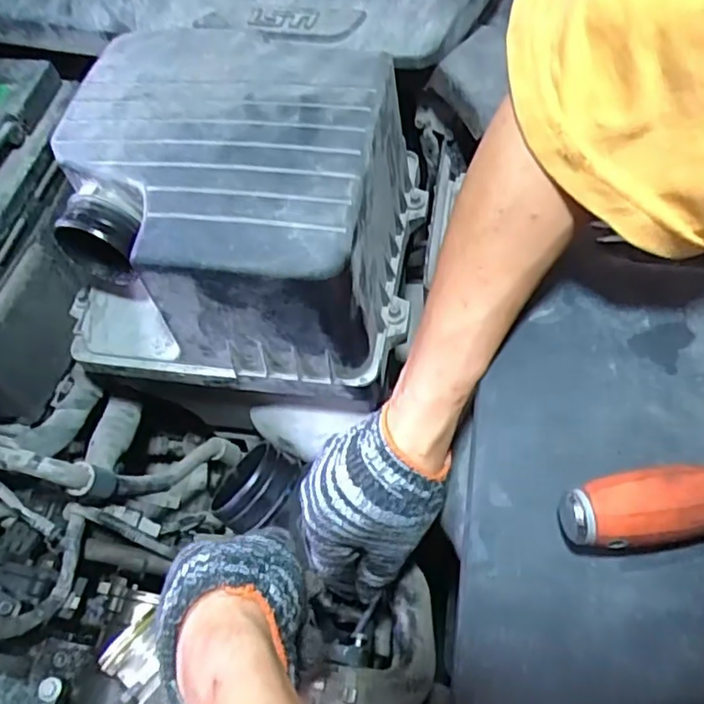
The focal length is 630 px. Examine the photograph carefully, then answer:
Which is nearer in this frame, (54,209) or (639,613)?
(639,613)

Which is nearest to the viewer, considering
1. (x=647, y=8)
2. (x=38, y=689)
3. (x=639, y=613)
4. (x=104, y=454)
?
(x=647, y=8)

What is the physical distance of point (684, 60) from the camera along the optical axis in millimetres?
252

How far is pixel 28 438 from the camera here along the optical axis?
0.534 meters

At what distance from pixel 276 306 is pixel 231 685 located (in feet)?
0.759

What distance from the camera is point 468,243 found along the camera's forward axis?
331 millimetres

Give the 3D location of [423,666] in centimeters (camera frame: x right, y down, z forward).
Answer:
(4.2, 18.5, 37.0)

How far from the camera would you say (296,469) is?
444mm

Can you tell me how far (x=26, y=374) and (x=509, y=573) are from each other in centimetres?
42.0

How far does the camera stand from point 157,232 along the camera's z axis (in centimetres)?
39.0

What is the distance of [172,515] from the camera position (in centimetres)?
66.3

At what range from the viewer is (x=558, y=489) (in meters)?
0.322

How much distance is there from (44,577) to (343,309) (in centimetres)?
29.0

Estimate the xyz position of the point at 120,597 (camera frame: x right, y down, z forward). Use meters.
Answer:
(-0.166, 0.176, 0.451)

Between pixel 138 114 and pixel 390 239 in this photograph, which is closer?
pixel 138 114

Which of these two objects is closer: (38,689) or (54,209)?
(38,689)

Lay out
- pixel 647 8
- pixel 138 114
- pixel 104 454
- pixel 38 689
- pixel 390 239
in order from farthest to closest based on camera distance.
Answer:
pixel 104 454
pixel 390 239
pixel 138 114
pixel 38 689
pixel 647 8

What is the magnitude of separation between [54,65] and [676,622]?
61.2 cm

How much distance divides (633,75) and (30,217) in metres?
0.458

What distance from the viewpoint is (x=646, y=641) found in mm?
284

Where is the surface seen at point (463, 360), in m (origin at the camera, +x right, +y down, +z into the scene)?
(0.062, 0.005, 0.352)

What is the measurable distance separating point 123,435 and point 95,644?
18.4cm

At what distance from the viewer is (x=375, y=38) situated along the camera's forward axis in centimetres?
49.3
